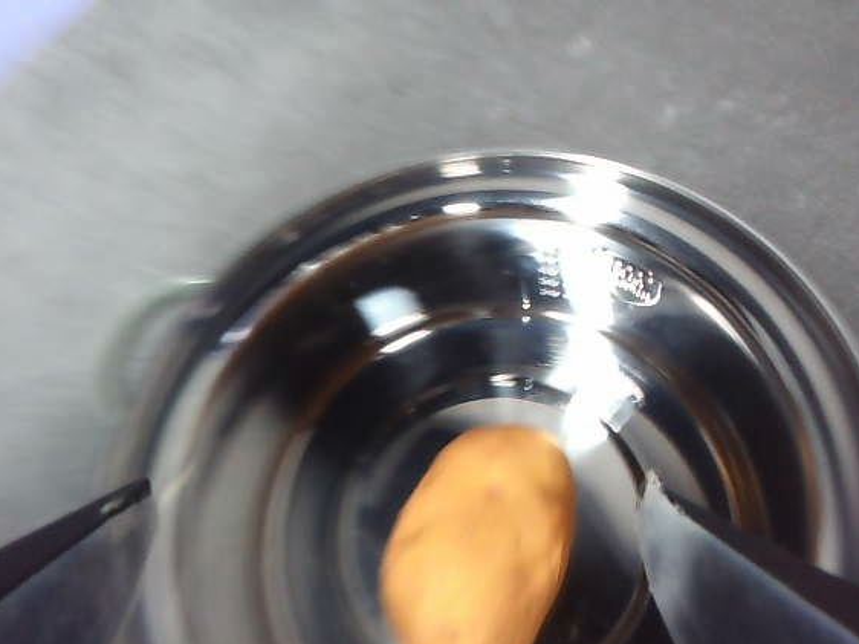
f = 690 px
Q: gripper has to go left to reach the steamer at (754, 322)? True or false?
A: false
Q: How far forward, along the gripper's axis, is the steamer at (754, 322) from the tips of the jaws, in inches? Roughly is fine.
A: 3 inches
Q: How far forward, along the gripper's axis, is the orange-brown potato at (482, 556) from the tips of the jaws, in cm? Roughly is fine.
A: 7 centimeters
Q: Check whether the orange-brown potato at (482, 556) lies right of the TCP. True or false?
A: true
